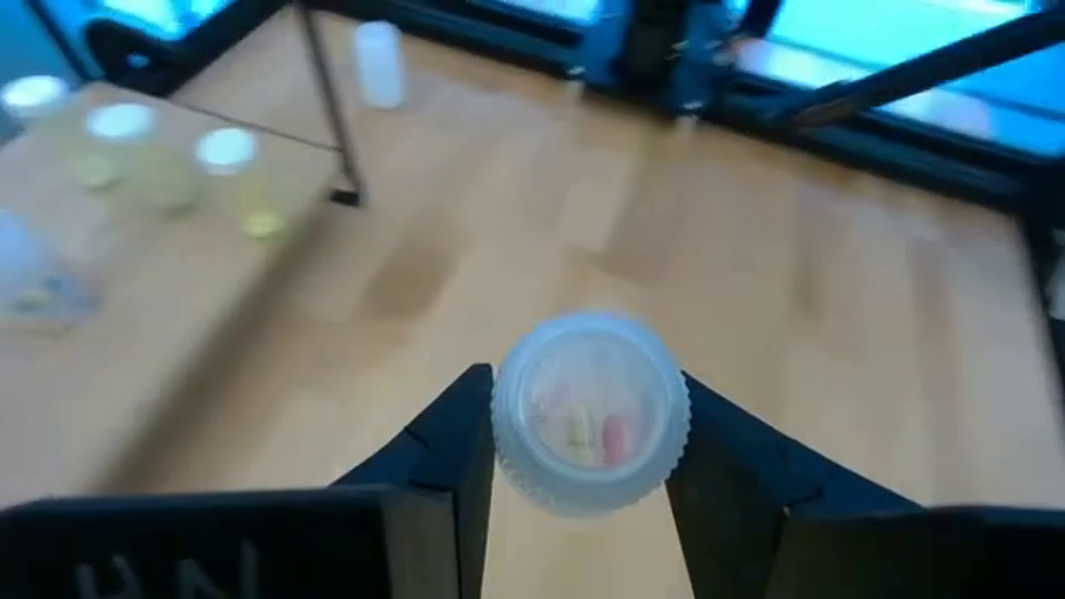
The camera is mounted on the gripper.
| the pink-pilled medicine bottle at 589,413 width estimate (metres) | 0.031 |
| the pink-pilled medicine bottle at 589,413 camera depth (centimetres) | 8.7 |
